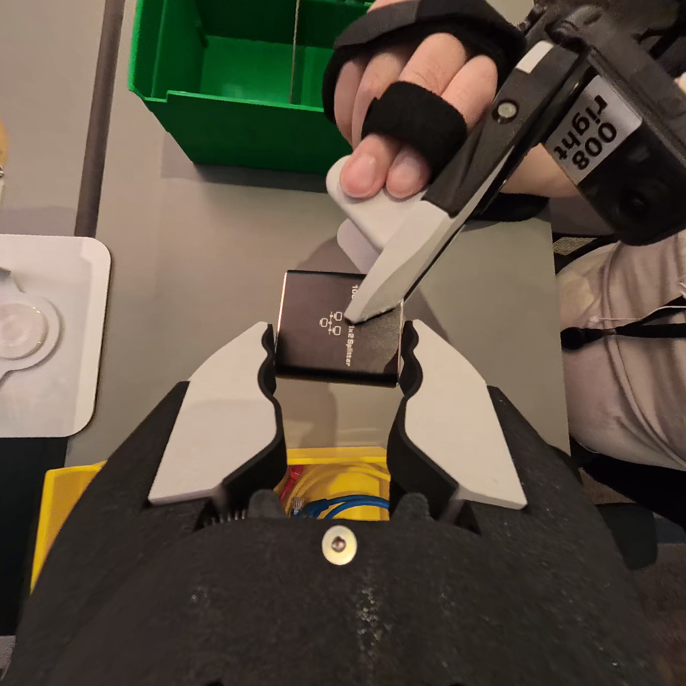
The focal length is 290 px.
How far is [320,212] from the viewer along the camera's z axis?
368 millimetres

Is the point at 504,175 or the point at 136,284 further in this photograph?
the point at 136,284

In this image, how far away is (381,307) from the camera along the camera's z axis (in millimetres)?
125

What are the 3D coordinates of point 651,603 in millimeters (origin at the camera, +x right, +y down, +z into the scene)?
(1114, 941, 1040)

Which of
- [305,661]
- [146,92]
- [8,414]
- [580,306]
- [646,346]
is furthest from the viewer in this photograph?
[580,306]

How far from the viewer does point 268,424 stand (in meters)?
0.076

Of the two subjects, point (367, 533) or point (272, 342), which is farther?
point (272, 342)

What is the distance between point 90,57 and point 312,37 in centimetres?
28.8

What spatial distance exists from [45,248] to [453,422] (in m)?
0.471

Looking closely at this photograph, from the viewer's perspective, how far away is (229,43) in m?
0.385

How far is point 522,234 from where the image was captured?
0.384 metres

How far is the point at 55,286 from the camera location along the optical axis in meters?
0.328

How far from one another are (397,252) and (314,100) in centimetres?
39.6

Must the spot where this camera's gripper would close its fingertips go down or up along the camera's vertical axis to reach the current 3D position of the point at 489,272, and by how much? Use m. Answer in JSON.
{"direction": "up", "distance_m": 0.083}

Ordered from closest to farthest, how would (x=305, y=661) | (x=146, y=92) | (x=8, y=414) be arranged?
(x=305, y=661)
(x=146, y=92)
(x=8, y=414)

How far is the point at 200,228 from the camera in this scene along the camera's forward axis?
0.354 meters

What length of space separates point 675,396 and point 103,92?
785 millimetres

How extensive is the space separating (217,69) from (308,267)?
0.294 metres

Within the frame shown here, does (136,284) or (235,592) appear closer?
(235,592)

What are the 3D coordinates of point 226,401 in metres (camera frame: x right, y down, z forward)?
(-0.033, 0.017, 0.083)

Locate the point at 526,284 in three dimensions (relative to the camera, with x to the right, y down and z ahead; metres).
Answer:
(0.239, -0.076, 0.376)

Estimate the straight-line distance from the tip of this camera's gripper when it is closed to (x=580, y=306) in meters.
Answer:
0.437

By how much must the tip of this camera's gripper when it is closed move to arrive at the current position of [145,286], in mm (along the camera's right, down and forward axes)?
(-232, -58, 196)

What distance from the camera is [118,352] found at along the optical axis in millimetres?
328

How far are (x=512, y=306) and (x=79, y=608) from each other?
1.397ft

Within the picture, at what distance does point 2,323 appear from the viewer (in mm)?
312

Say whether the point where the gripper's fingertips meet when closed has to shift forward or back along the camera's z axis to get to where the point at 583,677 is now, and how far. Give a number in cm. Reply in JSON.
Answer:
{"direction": "back", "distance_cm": 10.7}
